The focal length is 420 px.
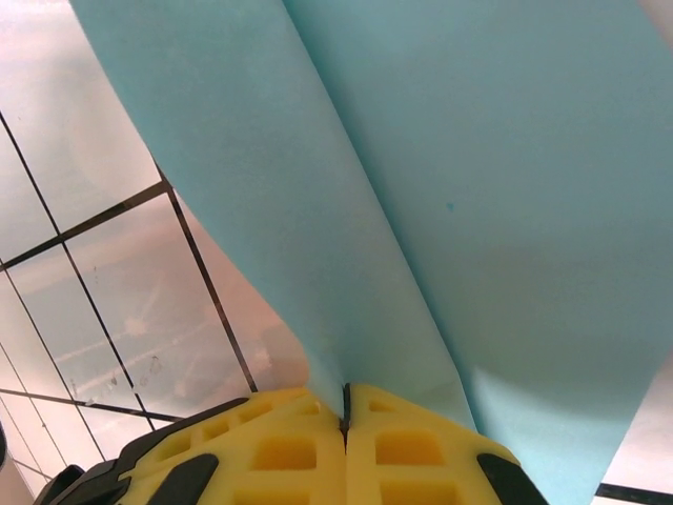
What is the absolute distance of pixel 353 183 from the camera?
0.095m

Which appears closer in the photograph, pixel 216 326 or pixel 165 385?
pixel 216 326

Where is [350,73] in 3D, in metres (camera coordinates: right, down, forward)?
(0.003, -0.040, 0.090)

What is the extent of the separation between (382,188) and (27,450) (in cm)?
51.3

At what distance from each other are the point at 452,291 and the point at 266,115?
0.196 feet

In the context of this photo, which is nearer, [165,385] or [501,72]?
[501,72]

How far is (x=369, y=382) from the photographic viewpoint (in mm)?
106

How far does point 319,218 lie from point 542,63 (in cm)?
5.5

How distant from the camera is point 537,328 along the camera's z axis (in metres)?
0.087

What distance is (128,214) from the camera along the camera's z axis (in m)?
0.158

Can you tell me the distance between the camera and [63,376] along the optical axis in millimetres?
273

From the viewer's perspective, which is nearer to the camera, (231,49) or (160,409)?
(231,49)

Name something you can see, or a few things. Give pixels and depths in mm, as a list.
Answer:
- paper (473, 179): 83 mm

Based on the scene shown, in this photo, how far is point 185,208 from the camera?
0.138 meters

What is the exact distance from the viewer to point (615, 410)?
84 millimetres

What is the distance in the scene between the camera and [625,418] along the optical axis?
0.274 ft

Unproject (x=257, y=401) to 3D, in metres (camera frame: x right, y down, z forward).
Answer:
(-0.025, 0.045, 0.130)

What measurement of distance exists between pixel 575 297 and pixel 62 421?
0.364 metres
